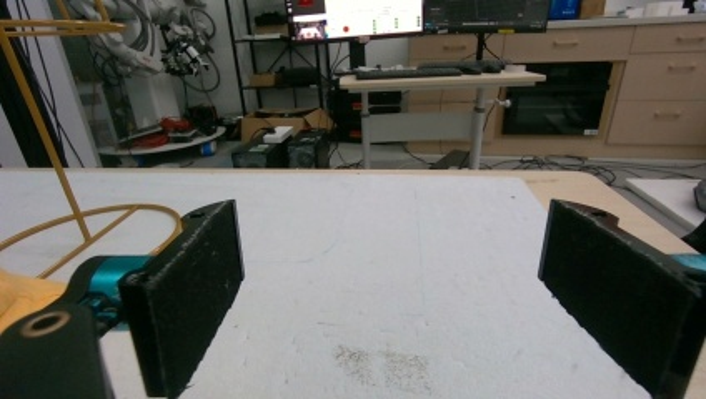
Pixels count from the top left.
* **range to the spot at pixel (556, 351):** 0.2 metres
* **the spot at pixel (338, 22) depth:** 1.7 metres
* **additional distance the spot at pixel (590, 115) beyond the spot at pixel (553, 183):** 2.0 metres
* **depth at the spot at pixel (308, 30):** 1.7 metres
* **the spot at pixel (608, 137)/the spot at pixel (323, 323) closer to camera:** the spot at pixel (323, 323)
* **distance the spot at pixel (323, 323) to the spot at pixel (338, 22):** 1.7 metres
